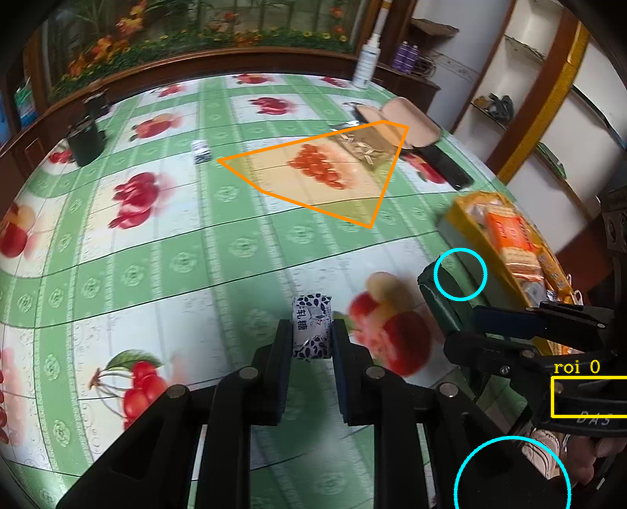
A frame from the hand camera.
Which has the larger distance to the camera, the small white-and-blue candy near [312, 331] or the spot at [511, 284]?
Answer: the spot at [511, 284]
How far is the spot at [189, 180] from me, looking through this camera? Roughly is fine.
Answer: 23 centimetres
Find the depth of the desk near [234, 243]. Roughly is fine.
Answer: 20 centimetres
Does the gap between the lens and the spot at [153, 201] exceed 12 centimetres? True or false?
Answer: true
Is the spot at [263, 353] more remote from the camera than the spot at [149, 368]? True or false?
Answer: false
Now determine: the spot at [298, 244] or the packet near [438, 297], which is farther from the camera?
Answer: the spot at [298, 244]
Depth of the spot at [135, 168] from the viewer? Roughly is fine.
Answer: 23 centimetres
